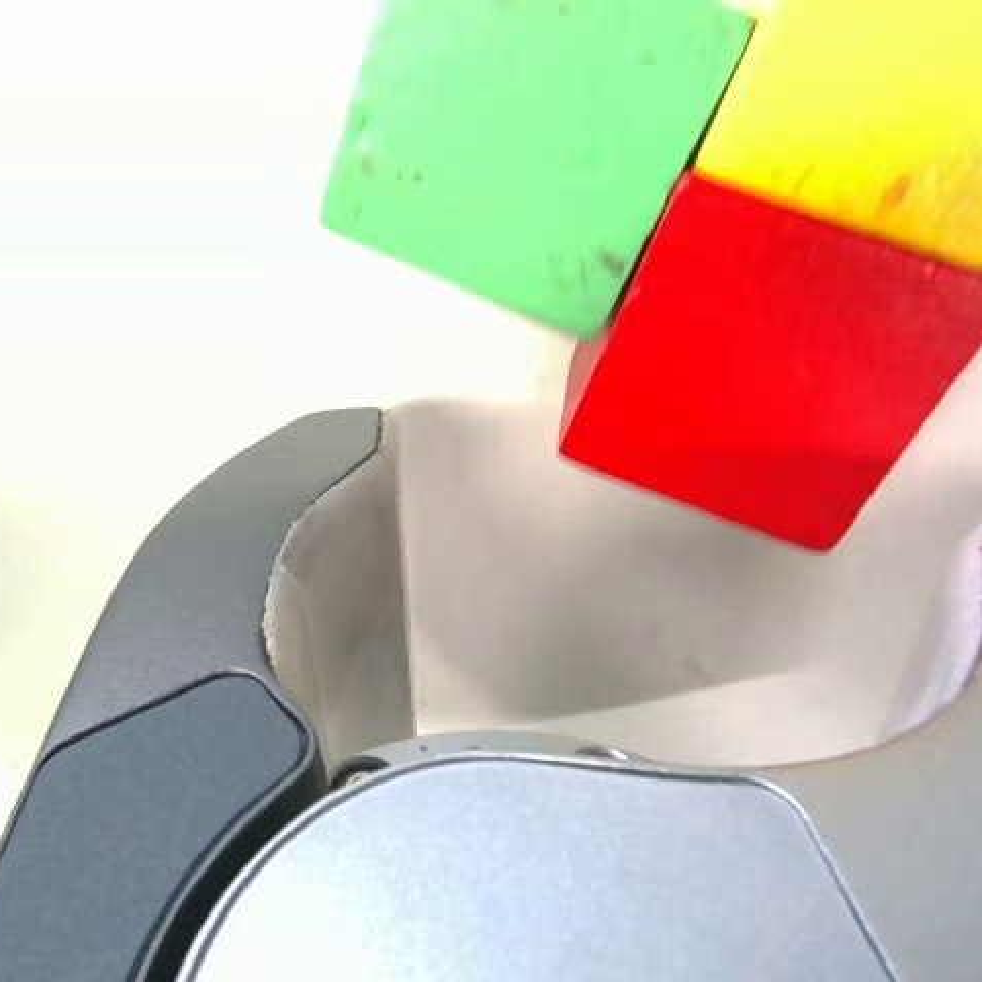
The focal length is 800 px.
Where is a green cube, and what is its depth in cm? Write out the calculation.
Position in the image: (530, 146)
Opposite edges: (367, 47), (674, 181)
Size in pixels = √((674 − 367)² + (181 − 47)²) = 335 px
Real size ≈ 4.0 cm
Depth = focal length × real size / size in pixels = 800 × 4.0 / 335 = 9.6 cm
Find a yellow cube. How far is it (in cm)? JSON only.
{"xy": [907, 113], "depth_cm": 8.5}
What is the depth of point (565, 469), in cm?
15.7
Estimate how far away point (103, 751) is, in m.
0.069
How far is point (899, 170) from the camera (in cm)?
8.7
